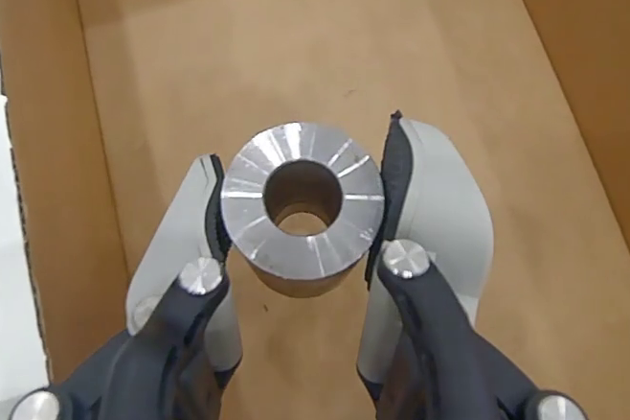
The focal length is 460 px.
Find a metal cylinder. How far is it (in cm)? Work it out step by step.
Pixel: (303, 259)
Opposite edges: (246, 256), (360, 146)
Apparent span = √((360 - 246)² + (256 - 146)²) = 158 px
True span ≈ 3.8 cm
Depth = focal length · true span / apparent span = 460 · 3.8 / 158 = 11.1 cm
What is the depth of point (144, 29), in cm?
20.6
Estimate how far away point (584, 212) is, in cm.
18.8
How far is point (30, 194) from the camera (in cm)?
13.0
